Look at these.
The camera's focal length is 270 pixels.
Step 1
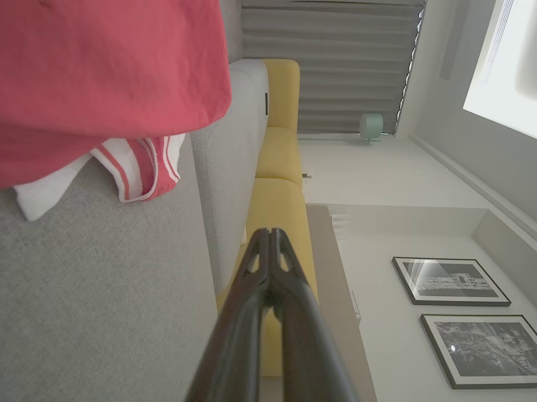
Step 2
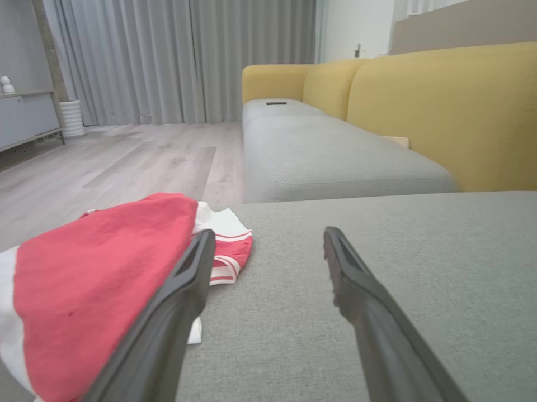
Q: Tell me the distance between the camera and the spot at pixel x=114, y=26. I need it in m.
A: Depth: 3.28 meters.
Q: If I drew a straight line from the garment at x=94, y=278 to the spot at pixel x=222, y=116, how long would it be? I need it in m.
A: Looks like 3.86 meters.
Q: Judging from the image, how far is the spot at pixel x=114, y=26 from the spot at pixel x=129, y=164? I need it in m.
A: Estimated: 2.37 meters.
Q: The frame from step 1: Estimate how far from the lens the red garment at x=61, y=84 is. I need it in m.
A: 0.10 meters, roughly.
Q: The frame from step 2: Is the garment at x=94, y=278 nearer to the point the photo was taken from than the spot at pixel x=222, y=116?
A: Yes.
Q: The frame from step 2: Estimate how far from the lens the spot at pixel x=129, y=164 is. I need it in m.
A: It's 2.04 meters away.
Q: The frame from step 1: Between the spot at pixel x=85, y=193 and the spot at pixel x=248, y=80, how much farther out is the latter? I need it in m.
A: 1.37 meters more distance.
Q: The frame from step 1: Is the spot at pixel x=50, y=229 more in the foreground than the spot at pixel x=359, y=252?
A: Yes.
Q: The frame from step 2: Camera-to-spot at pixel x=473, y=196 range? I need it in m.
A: About 0.53 meters.
